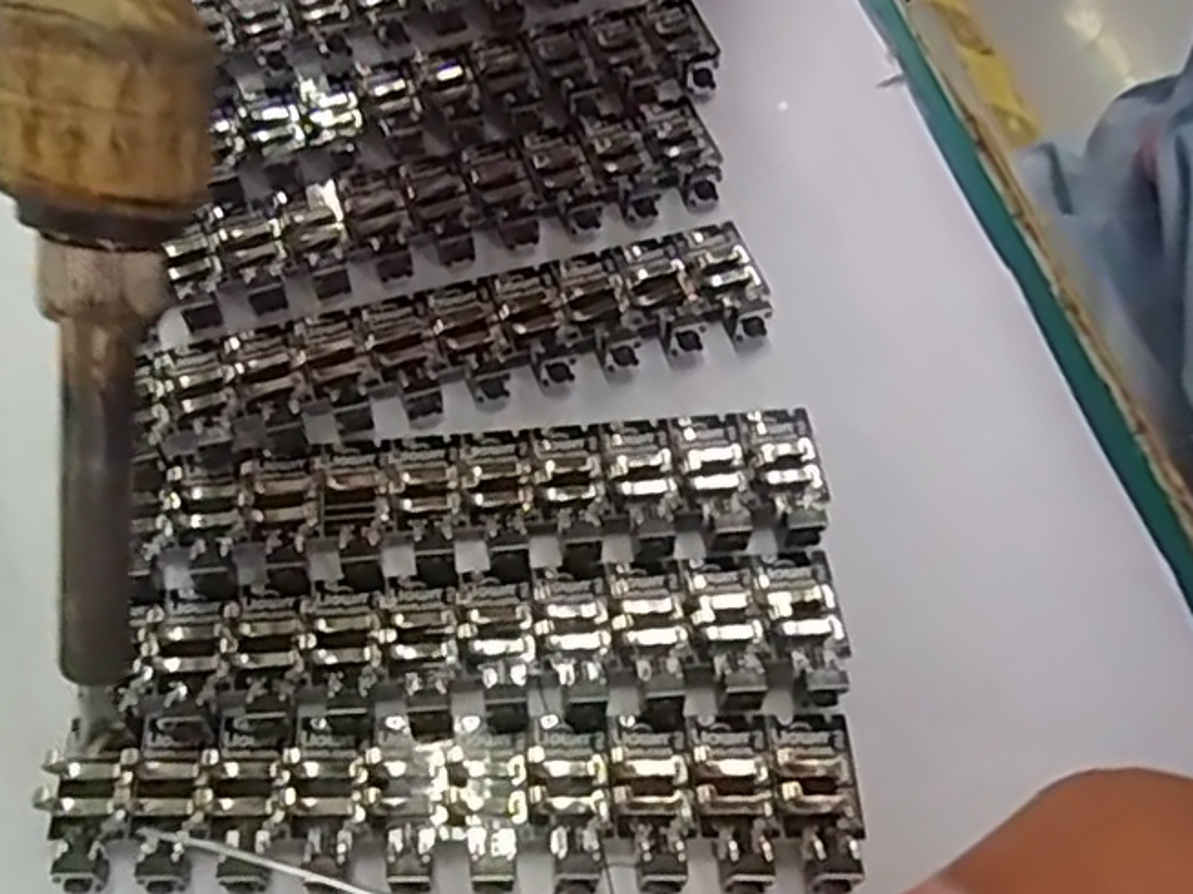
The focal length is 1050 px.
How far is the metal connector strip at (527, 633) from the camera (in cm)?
15.3
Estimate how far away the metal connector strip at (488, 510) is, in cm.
16.2
